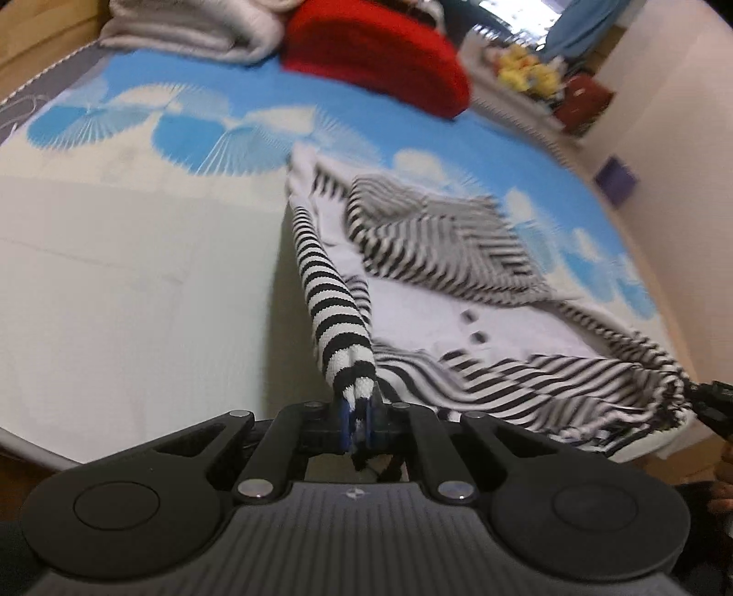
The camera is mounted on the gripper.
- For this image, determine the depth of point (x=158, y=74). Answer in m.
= 0.538
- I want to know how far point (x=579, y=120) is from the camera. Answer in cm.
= 127.1
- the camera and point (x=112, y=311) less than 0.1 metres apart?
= no
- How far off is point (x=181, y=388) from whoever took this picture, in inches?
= 10.7
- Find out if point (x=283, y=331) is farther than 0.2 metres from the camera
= yes
